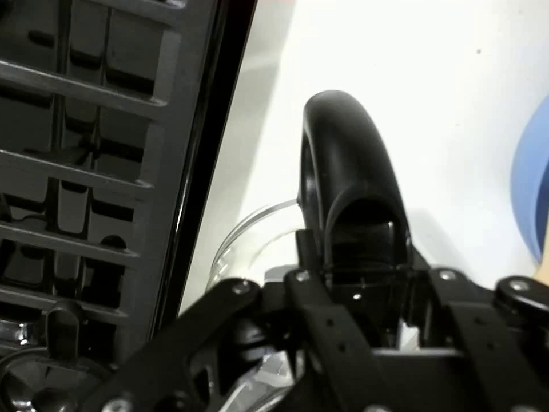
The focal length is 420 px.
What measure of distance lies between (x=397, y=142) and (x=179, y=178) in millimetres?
145

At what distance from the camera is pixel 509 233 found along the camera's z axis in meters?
0.303

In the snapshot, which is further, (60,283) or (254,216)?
(60,283)

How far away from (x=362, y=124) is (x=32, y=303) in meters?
0.257

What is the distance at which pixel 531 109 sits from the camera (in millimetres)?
269

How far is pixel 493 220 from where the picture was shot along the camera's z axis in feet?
0.982

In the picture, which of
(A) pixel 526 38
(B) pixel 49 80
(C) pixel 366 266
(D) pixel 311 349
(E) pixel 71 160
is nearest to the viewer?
(D) pixel 311 349

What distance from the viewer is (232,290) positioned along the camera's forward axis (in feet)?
0.382

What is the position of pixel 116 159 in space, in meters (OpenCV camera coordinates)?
(-0.109, -0.032, 0.290)

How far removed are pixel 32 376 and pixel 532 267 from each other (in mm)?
384

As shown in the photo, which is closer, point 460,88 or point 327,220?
point 327,220

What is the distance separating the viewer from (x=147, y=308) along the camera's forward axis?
0.300 metres

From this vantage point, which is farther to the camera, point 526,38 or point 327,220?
point 526,38

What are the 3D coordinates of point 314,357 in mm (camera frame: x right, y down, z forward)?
(8, 32, 87)

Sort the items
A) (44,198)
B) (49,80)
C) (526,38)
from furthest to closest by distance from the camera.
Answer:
(44,198), (526,38), (49,80)

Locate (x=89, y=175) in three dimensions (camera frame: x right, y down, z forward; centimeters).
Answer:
(-11.1, -1.8, 25.2)

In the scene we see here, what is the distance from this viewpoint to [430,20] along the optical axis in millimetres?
250

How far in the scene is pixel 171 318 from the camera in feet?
1.103

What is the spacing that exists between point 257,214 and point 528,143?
0.580 ft

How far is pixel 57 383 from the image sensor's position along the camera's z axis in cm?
31.9

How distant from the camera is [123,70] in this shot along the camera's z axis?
0.265 metres

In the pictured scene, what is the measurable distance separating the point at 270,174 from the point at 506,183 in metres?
0.163

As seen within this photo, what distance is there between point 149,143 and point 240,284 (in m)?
0.160
